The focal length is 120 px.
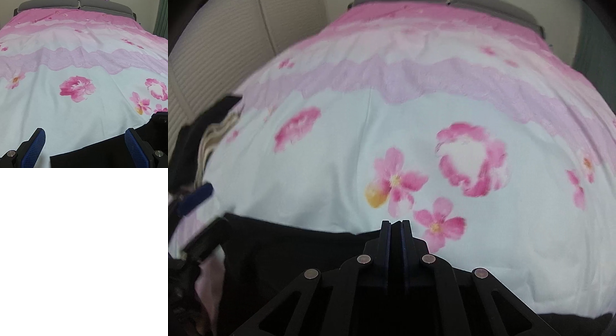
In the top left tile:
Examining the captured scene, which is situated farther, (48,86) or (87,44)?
(87,44)

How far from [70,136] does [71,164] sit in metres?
0.044

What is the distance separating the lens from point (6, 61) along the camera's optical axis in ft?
1.096

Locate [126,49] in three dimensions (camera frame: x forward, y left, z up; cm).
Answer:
(41.9, -15.8, 13.2)

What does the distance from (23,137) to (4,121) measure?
57mm

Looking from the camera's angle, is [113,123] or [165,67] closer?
[113,123]

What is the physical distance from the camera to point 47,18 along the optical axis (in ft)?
3.340

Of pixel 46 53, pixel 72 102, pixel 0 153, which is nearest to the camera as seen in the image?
pixel 0 153

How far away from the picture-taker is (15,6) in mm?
1447

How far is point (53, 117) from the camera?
17.8 centimetres

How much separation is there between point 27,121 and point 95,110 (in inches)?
4.45

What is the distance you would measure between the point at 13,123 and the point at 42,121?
2.20 inches

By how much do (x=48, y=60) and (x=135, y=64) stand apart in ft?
0.837

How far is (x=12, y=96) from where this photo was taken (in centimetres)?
22.0

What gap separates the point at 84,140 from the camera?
0.156 meters

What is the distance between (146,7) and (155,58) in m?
2.145

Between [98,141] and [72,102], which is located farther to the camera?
[72,102]

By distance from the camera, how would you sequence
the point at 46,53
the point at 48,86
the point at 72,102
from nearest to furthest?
1. the point at 72,102
2. the point at 48,86
3. the point at 46,53

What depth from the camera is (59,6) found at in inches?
55.26

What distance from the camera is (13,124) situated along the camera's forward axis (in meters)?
0.167

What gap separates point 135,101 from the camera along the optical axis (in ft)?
0.757

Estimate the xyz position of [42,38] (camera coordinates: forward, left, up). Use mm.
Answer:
(445, 168, 190)

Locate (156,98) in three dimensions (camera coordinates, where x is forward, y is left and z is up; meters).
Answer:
(0.236, -0.166, -0.029)
